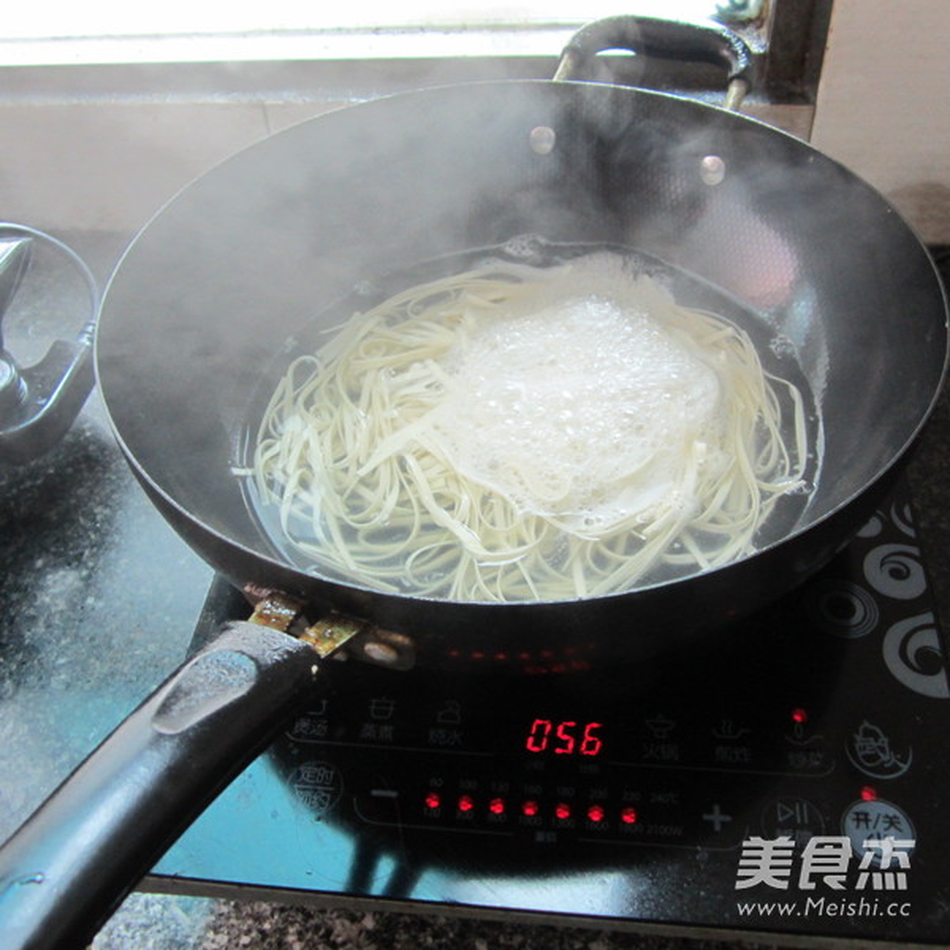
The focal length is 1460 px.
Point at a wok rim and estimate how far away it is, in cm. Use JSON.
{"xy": [524, 605], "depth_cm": 48.4}
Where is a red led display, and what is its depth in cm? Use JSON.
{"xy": [564, 737], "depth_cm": 57.1}
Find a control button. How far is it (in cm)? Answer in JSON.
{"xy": [877, 830], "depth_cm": 54.4}
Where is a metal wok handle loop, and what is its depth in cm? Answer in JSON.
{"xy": [662, 48], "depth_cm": 69.1}
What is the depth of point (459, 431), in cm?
68.0
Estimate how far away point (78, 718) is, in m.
0.608
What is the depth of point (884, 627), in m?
0.601
